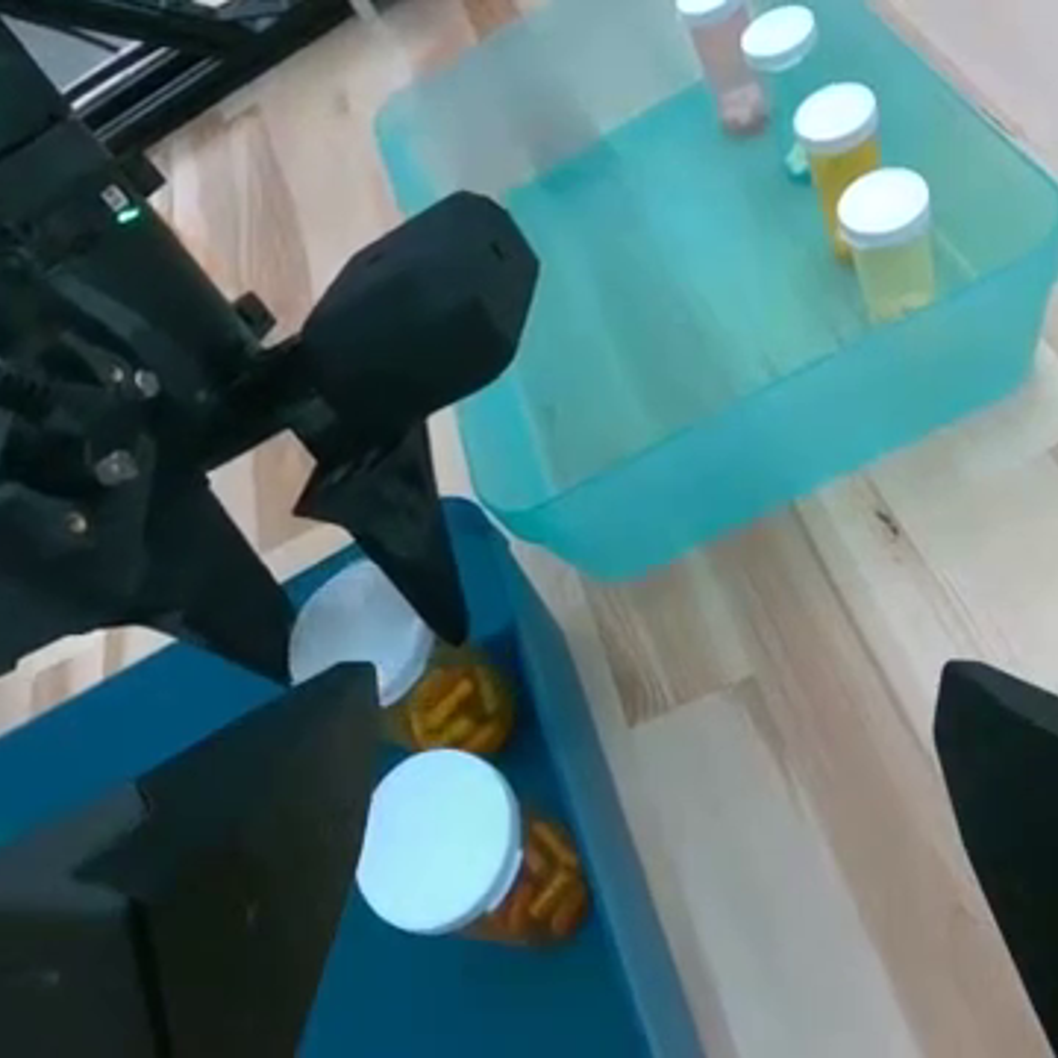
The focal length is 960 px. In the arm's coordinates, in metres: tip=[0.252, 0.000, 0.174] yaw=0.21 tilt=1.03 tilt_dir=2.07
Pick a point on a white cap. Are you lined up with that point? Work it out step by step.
White cap: pixel (445, 836)
Going straight down, the gripper lands at: (910, 983)
Error right in the picture ≈ -0.098 m
Error up in the picture ≈ 0.030 m
Picture right, in the arm's axes = (cos(yaw), sin(yaw)) = (cos(0.21), sin(0.21)) = (0.978, 0.208)
Picture up, in the arm's axes = (-sin(yaw), cos(yaw)) = (-0.208, 0.978)
Move = error right × picture right + error up × picture up = -0.098 × (0.978, 0.208) + 0.030 × (-0.208, 0.978) = (-0.102, 0.009) m
Target = tip + move = (0.252, 0.000) + (-0.102, 0.009) = (0.150, 0.009) m
Distance to move = √((-0.102)² + 0.009²) = 0.102 m
Lined up (within 0.02 m)? 0.102 ≥ 0.02, so no
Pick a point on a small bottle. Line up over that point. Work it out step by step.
Small bottle: pixel (889, 195)
Going straight down, the gripper lands at: (910, 983)
Error right in the picture ≈ 0.044 m (measured in the arm's xy plane; from this camera angle, the point appears left of the landing spot)
Error up in the picture ≈ 0.203 m
Picture right, in the arm's axes = (cos(yaw), sin(yaw)) = (cos(0.21), sin(0.21)) = (0.978, 0.208)
Picture up, in the arm's axes = (-sin(yaw), cos(yaw)) = (-0.208, 0.978)
Move = error right × picture right + error up × picture up = 0.044 × (0.978, 0.208) + 0.203 × (-0.208, 0.978) = (0.001, 0.208) m
Target = tip + move = (0.252, 0.000) + (0.001, 0.208) = (0.253, 0.208) m
Distance to move = √(0.001² + 0.208²) = 0.208 m
Lined up before moving (within 0.02 m)? 0.208 ≥ 0.02, so no
